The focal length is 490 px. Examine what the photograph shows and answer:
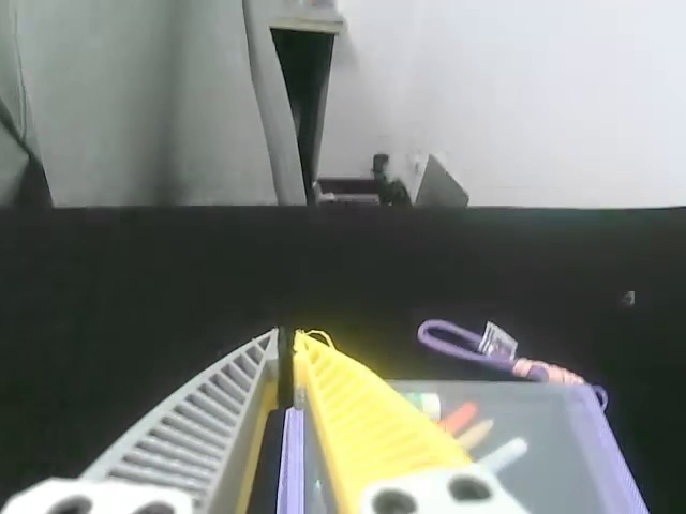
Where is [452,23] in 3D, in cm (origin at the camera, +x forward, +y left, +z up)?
(124.9, -30.9, 58.1)

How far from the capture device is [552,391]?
374mm

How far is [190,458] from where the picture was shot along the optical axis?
83 millimetres

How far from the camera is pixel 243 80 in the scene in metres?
0.66

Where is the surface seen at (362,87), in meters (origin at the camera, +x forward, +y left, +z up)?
(1.552, -0.099, 0.519)

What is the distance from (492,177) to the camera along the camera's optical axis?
1167 millimetres

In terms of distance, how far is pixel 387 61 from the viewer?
149.3 centimetres

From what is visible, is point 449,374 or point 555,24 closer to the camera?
point 449,374

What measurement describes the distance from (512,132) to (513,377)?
83.8 centimetres

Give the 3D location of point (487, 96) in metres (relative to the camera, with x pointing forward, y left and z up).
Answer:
(1.157, -0.367, 0.363)

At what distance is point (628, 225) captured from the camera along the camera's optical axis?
1.943 feet

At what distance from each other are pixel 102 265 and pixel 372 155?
133.0 cm

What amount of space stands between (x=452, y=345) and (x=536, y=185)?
0.75 m

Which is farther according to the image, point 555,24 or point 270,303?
point 555,24

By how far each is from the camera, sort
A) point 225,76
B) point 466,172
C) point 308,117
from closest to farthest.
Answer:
point 225,76, point 466,172, point 308,117

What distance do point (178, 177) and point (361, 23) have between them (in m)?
1.02

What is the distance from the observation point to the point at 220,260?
0.46 metres

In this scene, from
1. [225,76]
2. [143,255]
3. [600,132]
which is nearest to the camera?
[143,255]

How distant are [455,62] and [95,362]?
1169 mm

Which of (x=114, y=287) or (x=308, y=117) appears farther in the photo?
(x=308, y=117)

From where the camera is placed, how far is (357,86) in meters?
1.55

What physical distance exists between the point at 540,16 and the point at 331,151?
32.67 inches

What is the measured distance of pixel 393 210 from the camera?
56.3 centimetres
